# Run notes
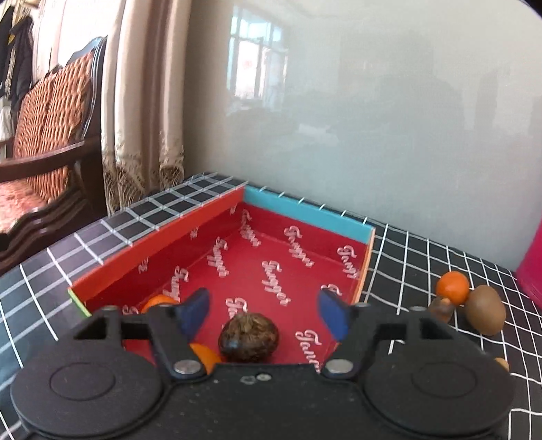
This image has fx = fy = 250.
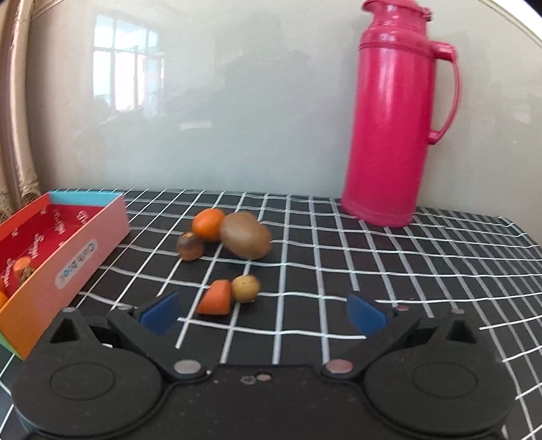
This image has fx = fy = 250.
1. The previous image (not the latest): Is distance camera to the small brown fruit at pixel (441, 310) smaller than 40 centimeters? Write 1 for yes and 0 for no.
1
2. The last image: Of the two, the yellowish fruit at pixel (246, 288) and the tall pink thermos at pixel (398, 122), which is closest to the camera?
The yellowish fruit
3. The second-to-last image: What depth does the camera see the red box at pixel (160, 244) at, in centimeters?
About 21.4 centimeters
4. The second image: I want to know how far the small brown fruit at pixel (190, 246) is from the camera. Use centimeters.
About 27.3 centimeters
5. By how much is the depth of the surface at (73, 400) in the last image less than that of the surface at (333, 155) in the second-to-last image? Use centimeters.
42.8 centimeters
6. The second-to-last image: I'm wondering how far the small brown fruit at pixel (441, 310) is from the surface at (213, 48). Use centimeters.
About 63.4 centimeters
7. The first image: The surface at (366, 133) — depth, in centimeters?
About 41.6 centimeters
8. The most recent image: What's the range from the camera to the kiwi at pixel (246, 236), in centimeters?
About 26.8 centimeters
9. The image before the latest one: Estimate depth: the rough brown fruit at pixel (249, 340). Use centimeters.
About 16.3 centimeters
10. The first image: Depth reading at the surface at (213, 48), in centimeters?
About 48.5 centimeters
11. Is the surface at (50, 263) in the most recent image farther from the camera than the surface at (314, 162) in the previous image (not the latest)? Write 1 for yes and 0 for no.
0
